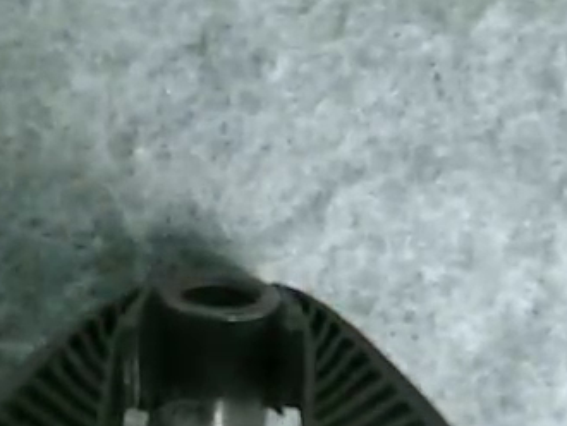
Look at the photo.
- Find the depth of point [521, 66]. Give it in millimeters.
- approximately 143mm
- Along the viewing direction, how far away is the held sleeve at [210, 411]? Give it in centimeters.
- approximately 11.4cm
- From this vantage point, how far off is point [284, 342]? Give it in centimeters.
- approximately 11.6cm
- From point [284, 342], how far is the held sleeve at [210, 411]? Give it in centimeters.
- approximately 1.4cm
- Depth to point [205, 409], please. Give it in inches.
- approximately 4.5in
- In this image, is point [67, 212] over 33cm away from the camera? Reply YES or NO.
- NO
